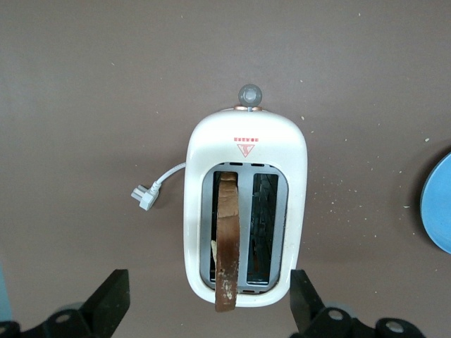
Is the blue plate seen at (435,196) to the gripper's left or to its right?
right

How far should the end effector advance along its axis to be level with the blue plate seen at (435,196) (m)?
0.265 meters

